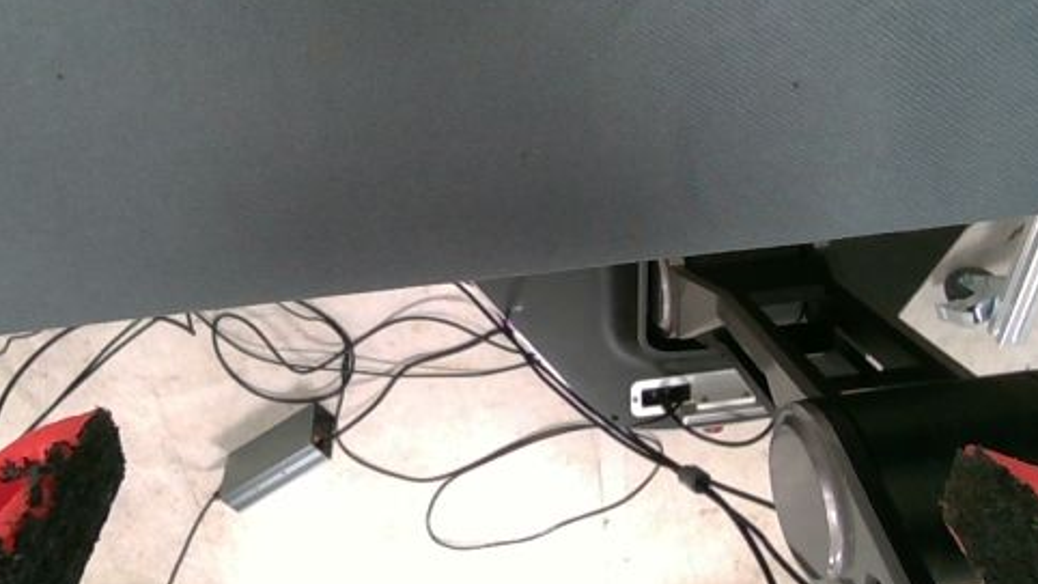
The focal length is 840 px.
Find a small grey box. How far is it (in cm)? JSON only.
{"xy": [300, 442], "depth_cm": 134.6}
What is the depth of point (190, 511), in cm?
152.0
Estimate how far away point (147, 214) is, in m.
0.193
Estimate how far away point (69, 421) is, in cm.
8.7
